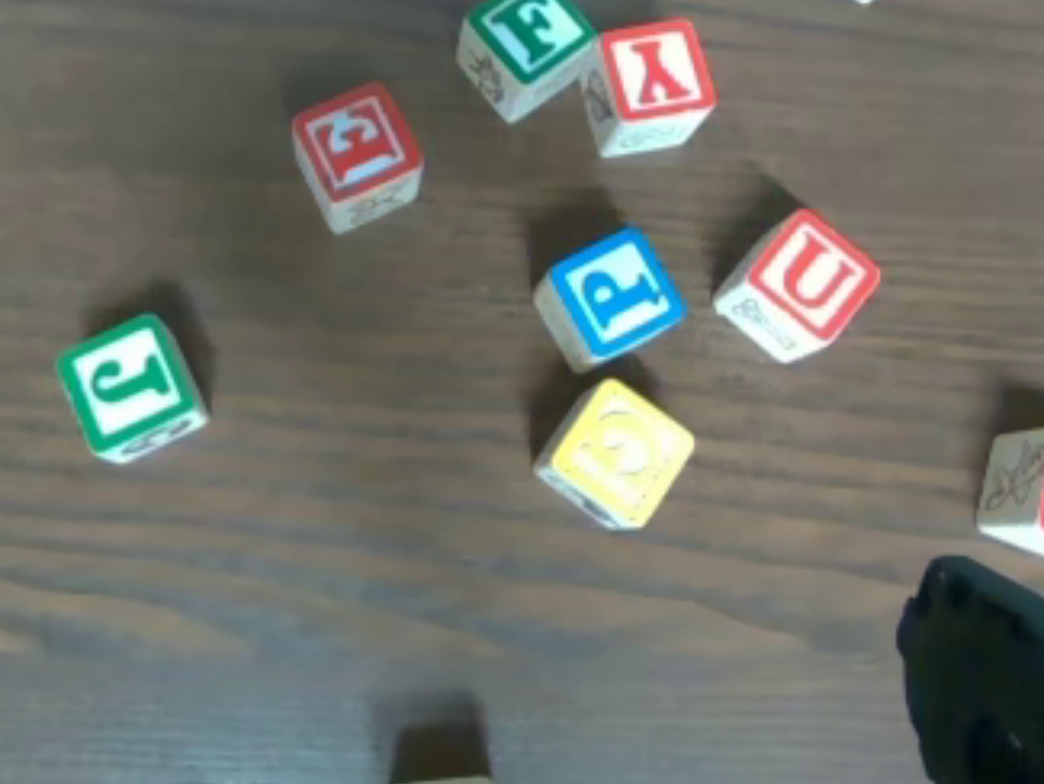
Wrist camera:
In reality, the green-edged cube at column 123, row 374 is 1.2 inches wide.
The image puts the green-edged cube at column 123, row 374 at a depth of 11.2 inches.
